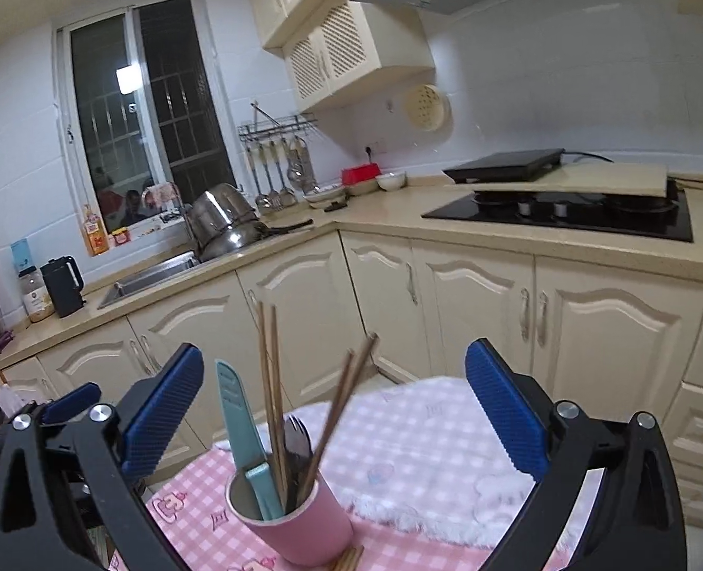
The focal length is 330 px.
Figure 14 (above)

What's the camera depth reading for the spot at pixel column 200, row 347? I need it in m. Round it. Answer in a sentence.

The spot at pixel column 200, row 347 sits about 1.06 meters away.

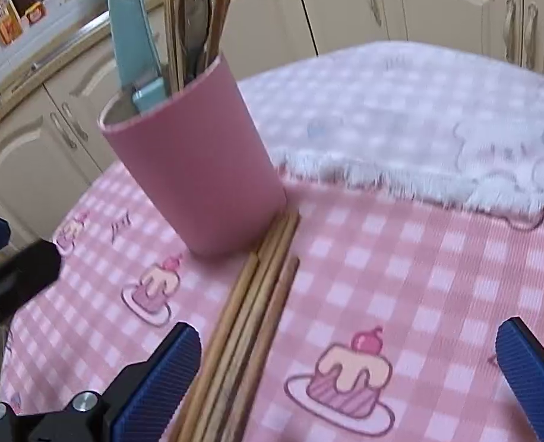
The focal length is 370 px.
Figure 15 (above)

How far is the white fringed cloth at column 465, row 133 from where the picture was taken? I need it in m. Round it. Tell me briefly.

Looks like 0.22 meters.

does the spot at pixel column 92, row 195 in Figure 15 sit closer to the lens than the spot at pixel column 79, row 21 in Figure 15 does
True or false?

true

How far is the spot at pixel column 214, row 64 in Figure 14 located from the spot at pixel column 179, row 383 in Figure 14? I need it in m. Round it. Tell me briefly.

Around 1.86 meters.

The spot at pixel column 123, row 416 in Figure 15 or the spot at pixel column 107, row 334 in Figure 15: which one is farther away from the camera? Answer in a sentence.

The spot at pixel column 107, row 334 in Figure 15 is more distant.

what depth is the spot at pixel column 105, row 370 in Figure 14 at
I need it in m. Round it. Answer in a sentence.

The camera is 0.88 meters from the spot at pixel column 105, row 370 in Figure 14.

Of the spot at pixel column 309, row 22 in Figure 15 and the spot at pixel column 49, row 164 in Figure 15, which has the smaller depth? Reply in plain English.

The spot at pixel column 49, row 164 in Figure 15, I think.

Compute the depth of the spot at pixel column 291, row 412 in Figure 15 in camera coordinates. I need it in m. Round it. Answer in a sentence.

It's 0.16 meters away.

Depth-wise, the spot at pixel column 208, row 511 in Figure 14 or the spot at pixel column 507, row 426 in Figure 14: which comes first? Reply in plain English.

Going with the spot at pixel column 507, row 426 in Figure 14.

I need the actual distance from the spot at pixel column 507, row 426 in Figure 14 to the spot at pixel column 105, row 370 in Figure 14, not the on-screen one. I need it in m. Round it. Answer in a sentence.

The distance is about 1.23 meters.

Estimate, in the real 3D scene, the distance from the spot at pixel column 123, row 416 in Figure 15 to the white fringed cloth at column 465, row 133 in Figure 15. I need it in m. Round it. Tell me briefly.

About 0.25 meters apart.

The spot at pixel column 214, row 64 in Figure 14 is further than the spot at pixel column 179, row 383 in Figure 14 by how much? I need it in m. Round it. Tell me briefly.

Just about 1.25 meters.

